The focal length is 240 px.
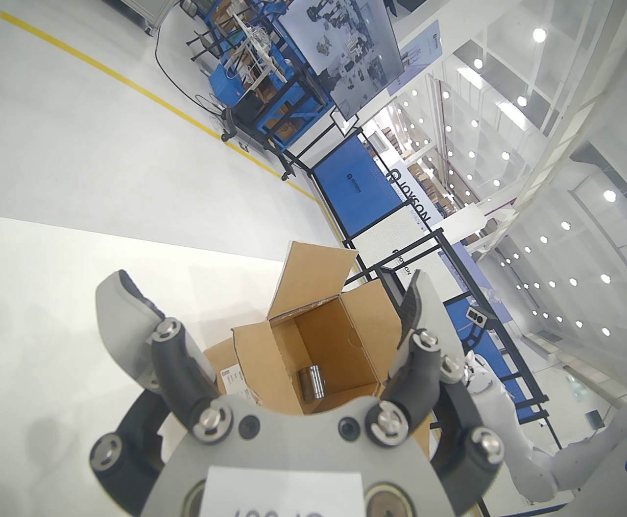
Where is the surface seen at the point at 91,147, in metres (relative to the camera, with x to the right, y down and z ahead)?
(-1.122, -0.623, 1.190)

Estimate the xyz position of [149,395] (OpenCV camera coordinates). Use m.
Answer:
(-0.054, 0.047, 0.081)

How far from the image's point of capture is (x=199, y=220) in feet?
5.096

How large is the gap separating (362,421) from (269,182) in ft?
9.289

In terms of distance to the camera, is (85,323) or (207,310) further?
(207,310)

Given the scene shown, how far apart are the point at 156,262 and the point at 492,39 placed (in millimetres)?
5691

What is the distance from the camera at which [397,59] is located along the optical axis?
2.493 m

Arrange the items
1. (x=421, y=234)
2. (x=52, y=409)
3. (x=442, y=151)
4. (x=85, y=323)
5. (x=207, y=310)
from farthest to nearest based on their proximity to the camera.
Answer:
(x=442, y=151), (x=421, y=234), (x=207, y=310), (x=85, y=323), (x=52, y=409)

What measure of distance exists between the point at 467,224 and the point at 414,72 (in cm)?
308.1

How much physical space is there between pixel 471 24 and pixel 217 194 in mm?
3622

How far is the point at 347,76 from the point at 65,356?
10.351 ft

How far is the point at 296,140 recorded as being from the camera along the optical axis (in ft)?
10.984

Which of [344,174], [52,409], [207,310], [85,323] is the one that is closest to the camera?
[52,409]

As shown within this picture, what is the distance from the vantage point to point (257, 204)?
2249mm

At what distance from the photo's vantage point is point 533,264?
544.8 cm

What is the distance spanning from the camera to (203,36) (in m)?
2.915

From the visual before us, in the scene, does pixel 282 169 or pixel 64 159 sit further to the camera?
pixel 282 169

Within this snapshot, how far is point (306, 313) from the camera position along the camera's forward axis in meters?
0.640

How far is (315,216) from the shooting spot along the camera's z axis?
332.4 centimetres

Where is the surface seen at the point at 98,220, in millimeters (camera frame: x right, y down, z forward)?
(-945, -201, 1059)

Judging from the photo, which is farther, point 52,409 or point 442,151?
point 442,151

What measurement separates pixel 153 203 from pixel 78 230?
3.813 ft

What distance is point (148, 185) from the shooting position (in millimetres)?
1372
